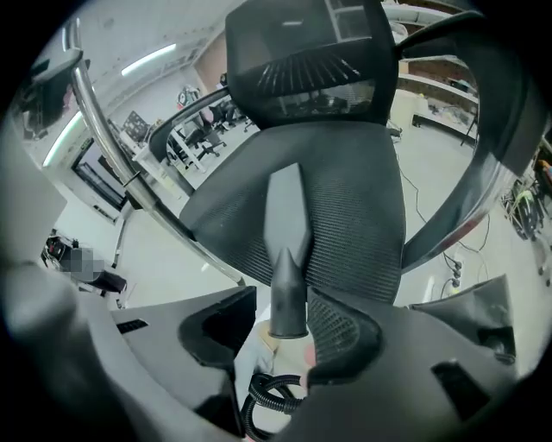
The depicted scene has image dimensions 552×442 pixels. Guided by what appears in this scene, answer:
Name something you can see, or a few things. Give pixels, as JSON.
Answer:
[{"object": "dark flat-tipped nozzle", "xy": [287, 251]}]

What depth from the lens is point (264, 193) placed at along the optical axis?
22.8 cm

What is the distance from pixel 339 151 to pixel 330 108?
0.639 feet

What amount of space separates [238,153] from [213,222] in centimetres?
27.1

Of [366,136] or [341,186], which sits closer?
[341,186]

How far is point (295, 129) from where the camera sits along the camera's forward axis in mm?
350

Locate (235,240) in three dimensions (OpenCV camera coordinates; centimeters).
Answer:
(-7.0, 2.6, 19.7)

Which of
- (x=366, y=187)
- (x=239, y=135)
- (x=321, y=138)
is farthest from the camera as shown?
(x=239, y=135)

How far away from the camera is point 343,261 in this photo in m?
0.13

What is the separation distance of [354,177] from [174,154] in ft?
9.98

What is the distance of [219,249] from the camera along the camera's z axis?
0.20m

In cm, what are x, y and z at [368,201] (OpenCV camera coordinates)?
(11.7, -3.0, 15.2)

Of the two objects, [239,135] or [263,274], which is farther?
[239,135]

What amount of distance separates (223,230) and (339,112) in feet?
1.40

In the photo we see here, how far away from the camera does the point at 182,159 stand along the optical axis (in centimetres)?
244.9

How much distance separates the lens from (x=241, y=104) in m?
0.36

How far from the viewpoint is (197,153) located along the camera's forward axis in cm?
200.3

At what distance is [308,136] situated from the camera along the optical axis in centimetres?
29.4
